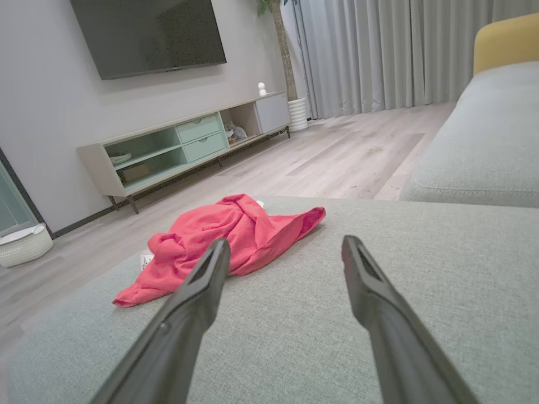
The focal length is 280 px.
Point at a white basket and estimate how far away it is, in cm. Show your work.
Pixel: (20, 244)
Endpoints: (14, 231), (24, 263)
Span in the image = √((24 − 14)² + (263 − 231)²) = 34 px
True span ≈ 19.9 cm
Distance from the camera = focal length × true span / span in the image = 280 × 19.9 / 34 = 163.9 cm
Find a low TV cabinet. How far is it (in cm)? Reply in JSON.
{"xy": [186, 145], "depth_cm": 213.8}
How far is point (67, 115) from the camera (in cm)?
183.0
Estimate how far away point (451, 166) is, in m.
0.55
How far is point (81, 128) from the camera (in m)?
1.91
